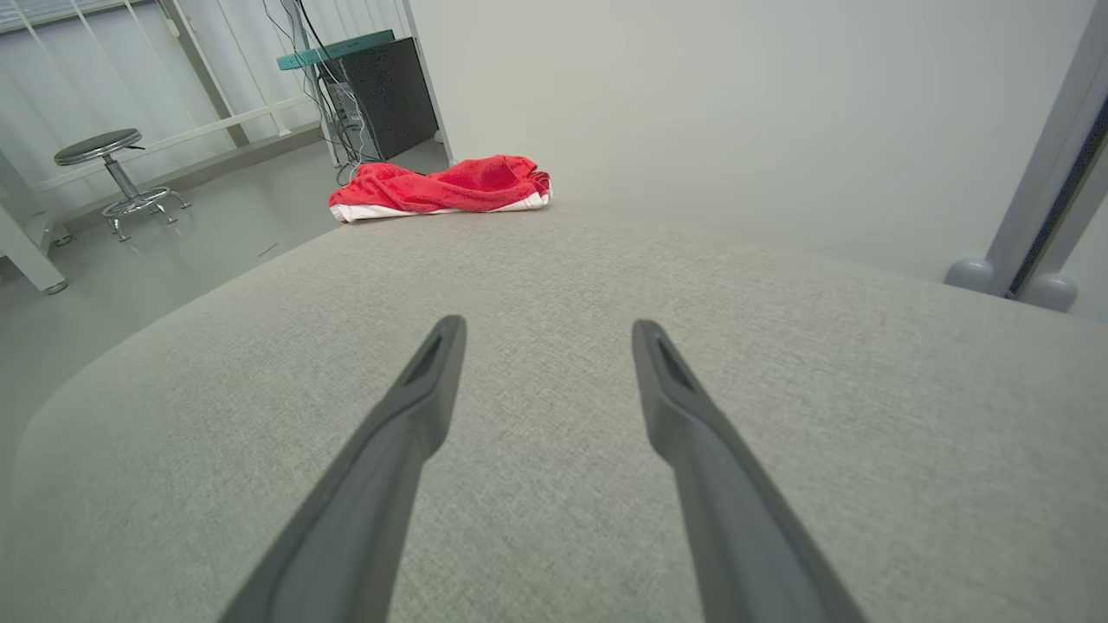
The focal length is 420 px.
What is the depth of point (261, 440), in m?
0.229
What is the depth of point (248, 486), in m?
0.207
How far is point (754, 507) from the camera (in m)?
0.062
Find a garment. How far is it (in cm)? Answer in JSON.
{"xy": [441, 188], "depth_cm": 45.2}
